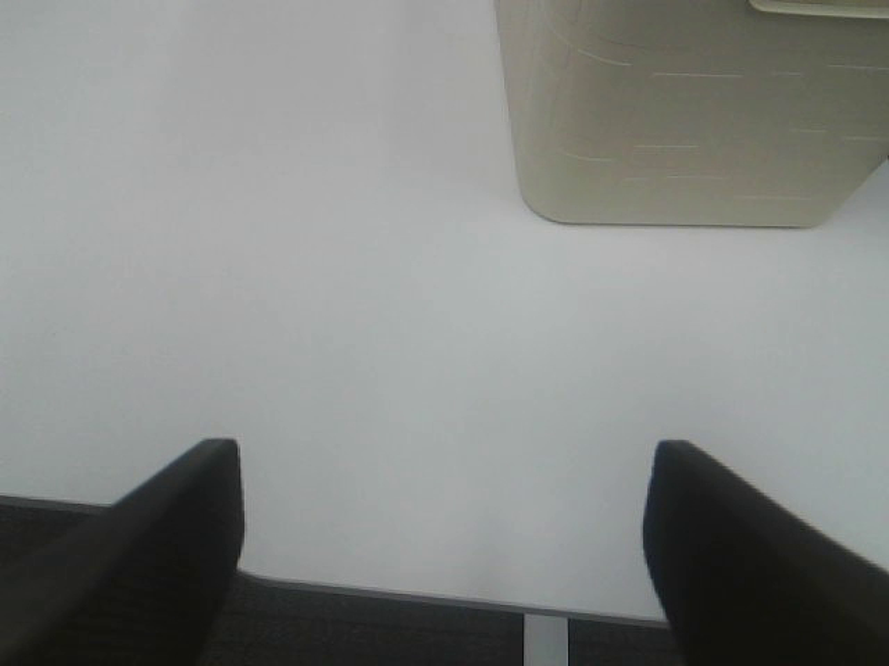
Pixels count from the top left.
Looking at the image, is the beige bin located at (679, 126) situated on the gripper's left or right?

Right, judging by the image.

How far ahead along the tool axis is the beige bin located at (679, 126) from the TCP? Measure in m.

Still 0.282 metres.

